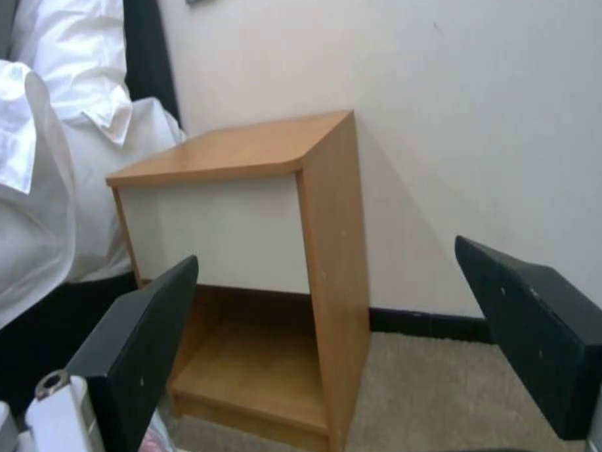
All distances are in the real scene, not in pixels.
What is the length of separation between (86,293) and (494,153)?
32.94 inches

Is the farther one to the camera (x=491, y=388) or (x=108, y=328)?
(x=491, y=388)

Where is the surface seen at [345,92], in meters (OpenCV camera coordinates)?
(0.100, -0.224, 0.712)

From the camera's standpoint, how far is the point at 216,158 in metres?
0.54

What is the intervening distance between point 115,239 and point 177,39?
0.43 metres

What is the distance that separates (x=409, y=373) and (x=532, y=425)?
0.760 ft

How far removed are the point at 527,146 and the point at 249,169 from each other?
54.6 cm

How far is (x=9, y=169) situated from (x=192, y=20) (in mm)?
524

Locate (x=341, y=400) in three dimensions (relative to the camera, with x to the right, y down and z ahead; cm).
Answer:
(7.6, 24.7, 60.4)

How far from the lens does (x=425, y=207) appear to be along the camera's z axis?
72.1 centimetres

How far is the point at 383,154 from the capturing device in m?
0.72

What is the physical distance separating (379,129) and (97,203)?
586 mm

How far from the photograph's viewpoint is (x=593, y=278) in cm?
63.9

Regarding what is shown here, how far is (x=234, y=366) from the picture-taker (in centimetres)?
73.7

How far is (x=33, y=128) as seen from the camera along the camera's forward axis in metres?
0.39

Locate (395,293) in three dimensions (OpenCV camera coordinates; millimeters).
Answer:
(239, 129, 808)

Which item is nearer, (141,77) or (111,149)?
(111,149)

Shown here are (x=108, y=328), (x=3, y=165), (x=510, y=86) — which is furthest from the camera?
(x=510, y=86)

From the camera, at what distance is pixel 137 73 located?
80.1 centimetres

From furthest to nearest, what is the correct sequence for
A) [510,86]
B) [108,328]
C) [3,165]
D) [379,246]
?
[379,246]
[510,86]
[3,165]
[108,328]

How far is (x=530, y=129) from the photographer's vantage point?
0.61 meters

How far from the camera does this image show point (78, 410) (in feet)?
0.22

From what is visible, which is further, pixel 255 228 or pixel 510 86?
pixel 510 86
